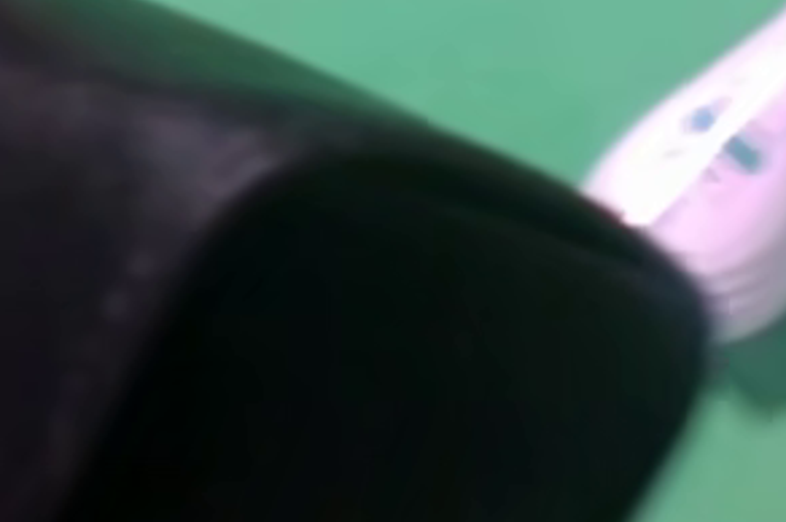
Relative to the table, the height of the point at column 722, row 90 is 0.037 m.
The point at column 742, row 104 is 0.038 m above the table.
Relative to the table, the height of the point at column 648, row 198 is 0.037 m.
